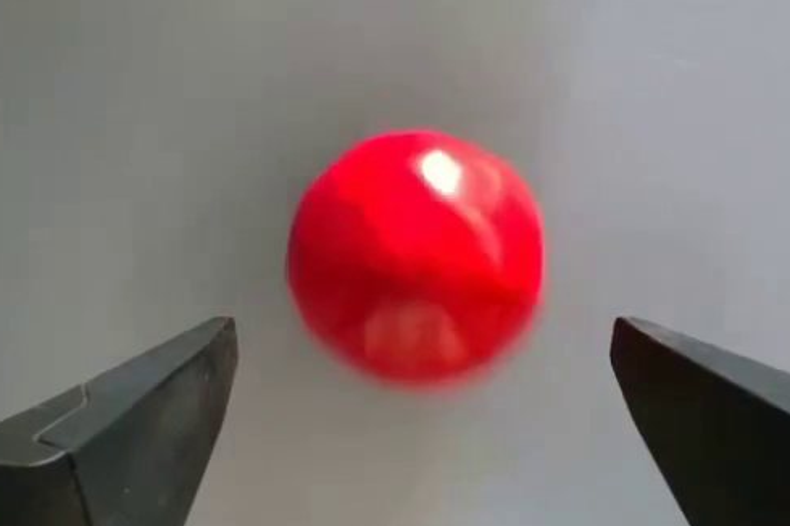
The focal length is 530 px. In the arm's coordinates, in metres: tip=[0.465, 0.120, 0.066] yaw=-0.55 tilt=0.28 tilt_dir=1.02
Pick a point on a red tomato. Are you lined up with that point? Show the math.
Red tomato: pixel (416, 250)
Going straight down, the gripper lands at: (427, 315)
Error right in the picture ≈ -0.004 m
Error up in the picture ≈ 0.018 m
Picture right, in the arm's axes = (cos(yaw), sin(yaw)) = (cos(-0.55), sin(-0.55)) = (0.853, -0.523)
Picture up, in the arm's axes = (-sin(yaw), cos(yaw)) = (0.523, 0.853)
Move = error right × picture right + error up × picture up = -0.004 × (0.853, -0.523) + 0.018 × (0.523, 0.853) = (0.006, 0.017) m
Goal = tip + move = (0.465, 0.120) + (0.006, 0.017) = (0.471, 0.137) m
Distance to move = √(0.006² + 0.017²) = 0.018 m
Lined up (within 0.02 m)? 0.018 < 0.02, so yes
